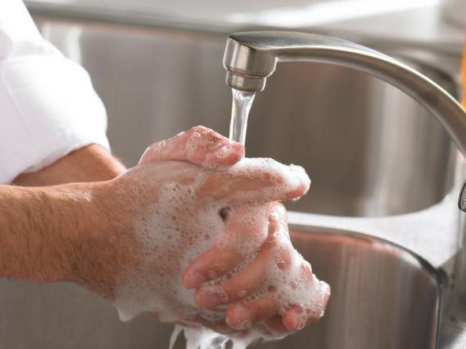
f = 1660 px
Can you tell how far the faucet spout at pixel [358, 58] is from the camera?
Approx. 0.944 meters.
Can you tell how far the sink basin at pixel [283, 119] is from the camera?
Approx. 1.440 meters.
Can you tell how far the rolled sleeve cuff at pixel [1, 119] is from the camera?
Approx. 1.137 meters.
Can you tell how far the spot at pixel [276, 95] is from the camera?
Approx. 1.440 meters.
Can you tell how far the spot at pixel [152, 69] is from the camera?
Approx. 1.443 meters.
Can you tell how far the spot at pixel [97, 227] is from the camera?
Approx. 0.982 meters.
